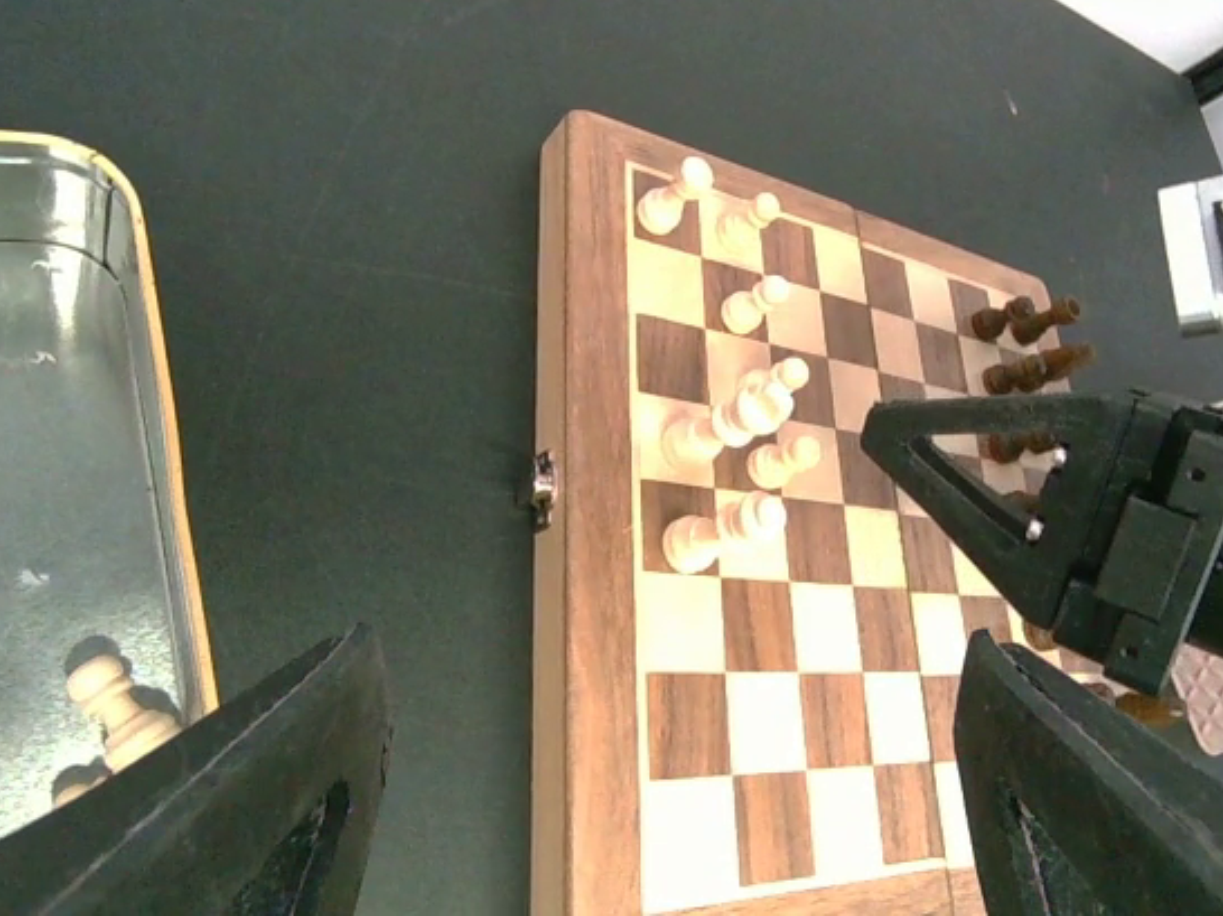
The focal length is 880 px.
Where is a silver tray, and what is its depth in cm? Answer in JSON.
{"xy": [72, 556], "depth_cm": 21.6}
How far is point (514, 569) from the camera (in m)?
0.280
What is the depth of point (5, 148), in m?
0.192
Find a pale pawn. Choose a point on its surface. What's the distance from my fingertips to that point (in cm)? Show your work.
Where the fingertips would meet: at (676, 687), depth ≈ 9.6 cm
Pale pawn: at (659, 209), depth ≈ 32.3 cm
Forward = object depth − fingertip depth = 32.3 − 9.6 = 22.7 cm
Right of the fingertips ≈ -0.5 cm
Down from the fingertips ≈ -9.7 cm
Distance = √(forward² + right² + down²) = √(22.7² + (-0.5)² + (-9.7)²) = 24.7 cm
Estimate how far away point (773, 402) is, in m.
0.260
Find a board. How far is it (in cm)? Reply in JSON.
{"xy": [744, 753], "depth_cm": 27.4}
